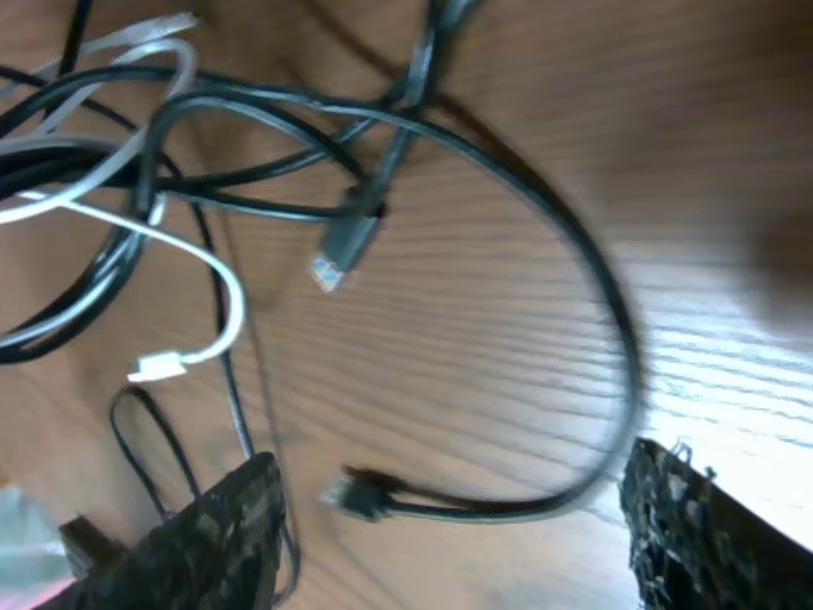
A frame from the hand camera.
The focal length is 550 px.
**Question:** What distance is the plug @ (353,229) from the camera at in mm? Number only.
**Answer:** 177

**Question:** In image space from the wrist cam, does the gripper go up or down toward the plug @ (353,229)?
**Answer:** up

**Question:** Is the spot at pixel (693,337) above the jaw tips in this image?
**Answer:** yes

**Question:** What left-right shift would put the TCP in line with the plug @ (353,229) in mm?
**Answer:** left: 29

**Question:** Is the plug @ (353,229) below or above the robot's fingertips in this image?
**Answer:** above

